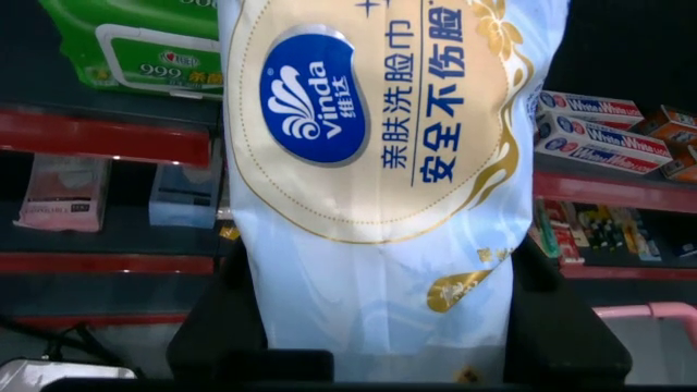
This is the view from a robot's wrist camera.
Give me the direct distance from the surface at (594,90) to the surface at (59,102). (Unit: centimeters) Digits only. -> 67.2
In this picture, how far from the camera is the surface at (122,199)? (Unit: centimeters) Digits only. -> 70.5
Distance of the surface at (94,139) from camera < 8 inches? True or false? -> False
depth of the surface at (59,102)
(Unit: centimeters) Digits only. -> 31.9
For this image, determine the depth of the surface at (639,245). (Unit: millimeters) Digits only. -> 979
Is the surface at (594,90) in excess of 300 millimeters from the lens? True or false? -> True
